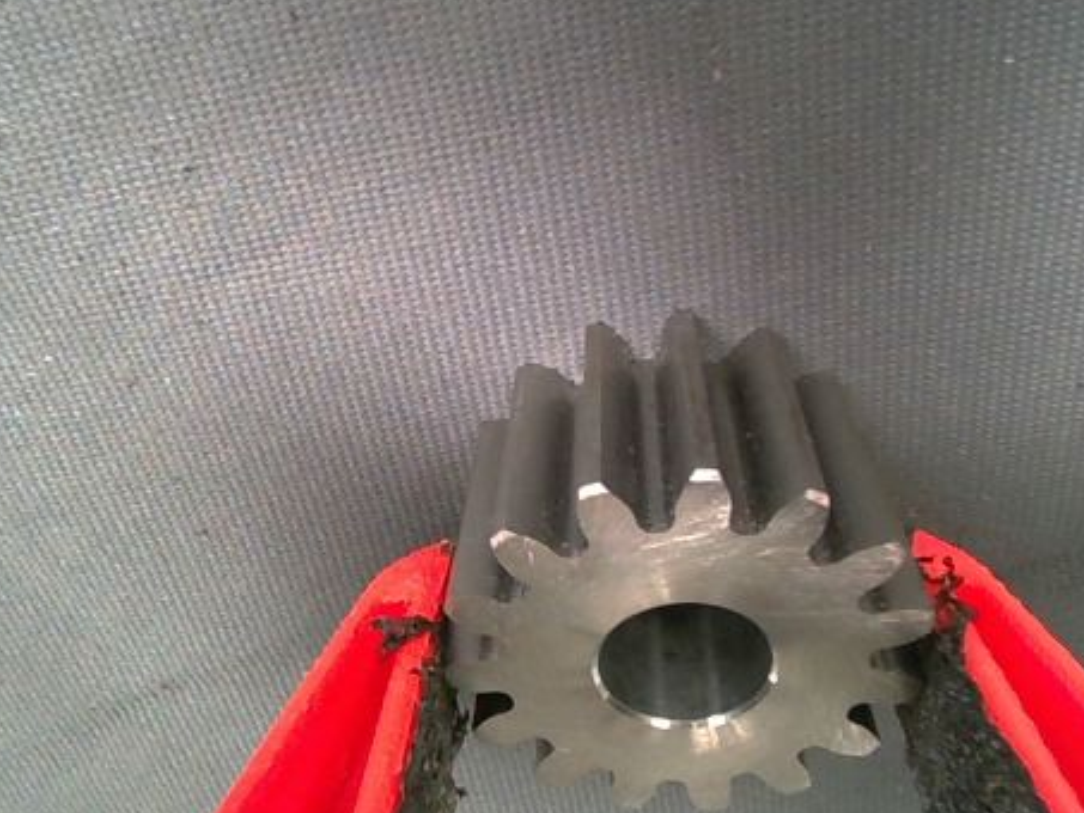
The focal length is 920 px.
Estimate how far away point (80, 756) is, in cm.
12.6
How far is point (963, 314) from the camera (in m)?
0.093
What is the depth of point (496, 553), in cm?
7.3
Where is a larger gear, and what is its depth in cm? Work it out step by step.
Pixel: (683, 620)
Edge pixels: (462, 524), (926, 607)
Apparent size = sqrt((926 - 462)**2 + (607 - 524)**2) = 471 px
True size ~ 4.0 cm
Depth = focal length * true size / apparent size = 920 * 4.0 / 471 = 7.8 cm
